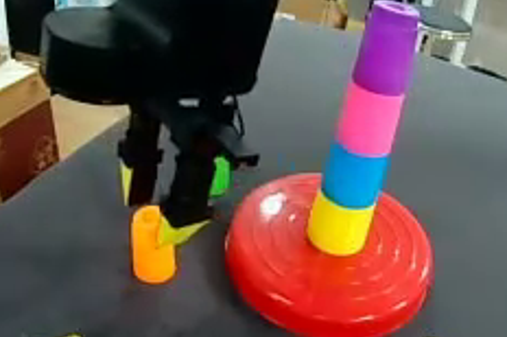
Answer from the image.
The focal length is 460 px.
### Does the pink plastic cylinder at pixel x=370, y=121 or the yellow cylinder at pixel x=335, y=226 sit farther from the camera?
The yellow cylinder

